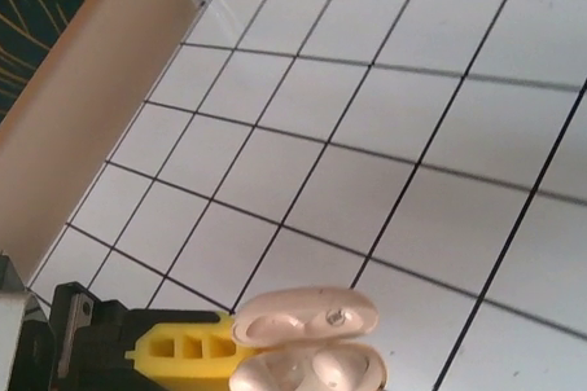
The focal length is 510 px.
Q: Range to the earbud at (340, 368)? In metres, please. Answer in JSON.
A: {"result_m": 0.174}
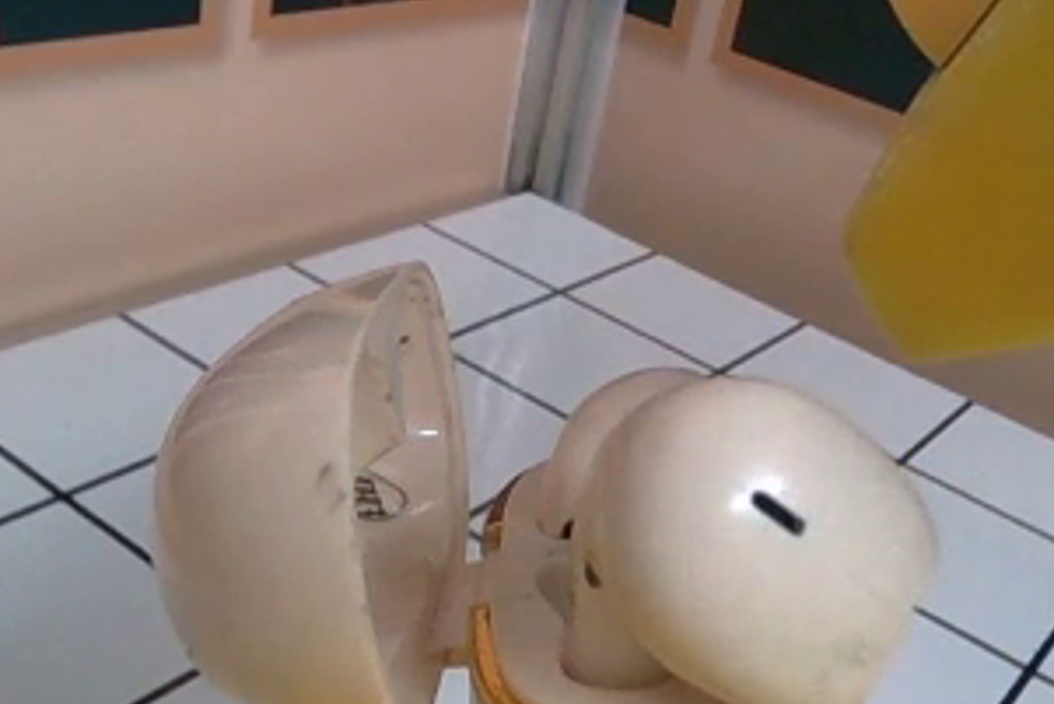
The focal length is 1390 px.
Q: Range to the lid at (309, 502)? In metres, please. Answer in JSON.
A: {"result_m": 0.091}
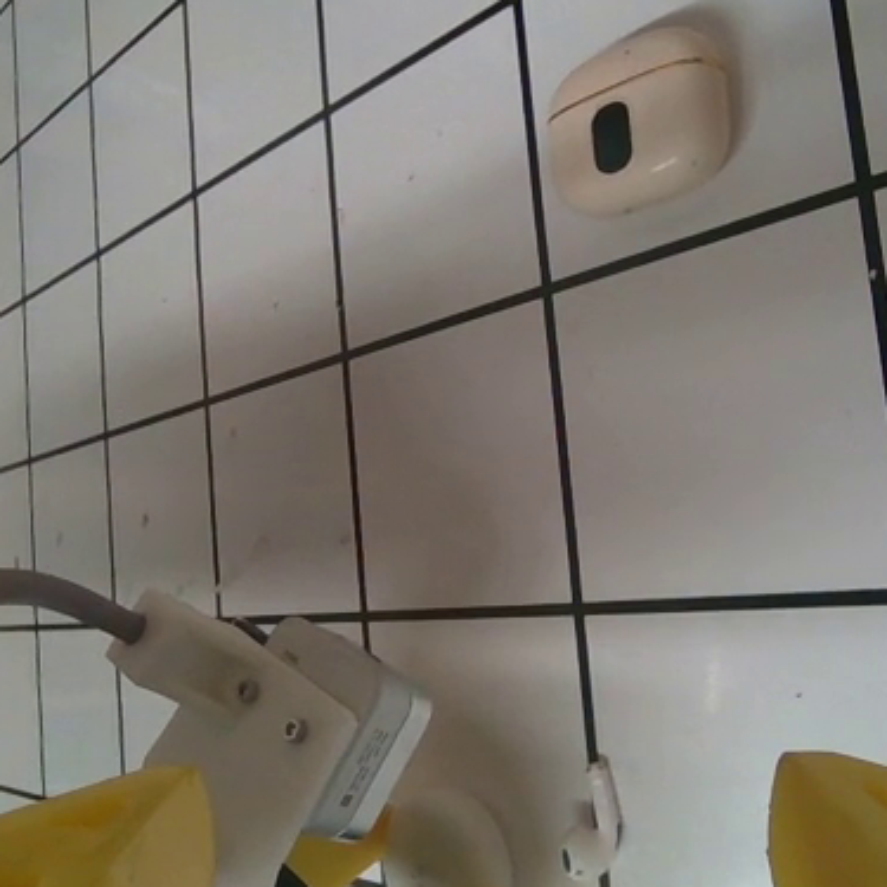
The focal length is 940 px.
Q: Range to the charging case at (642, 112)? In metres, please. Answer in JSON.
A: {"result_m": 0.245}
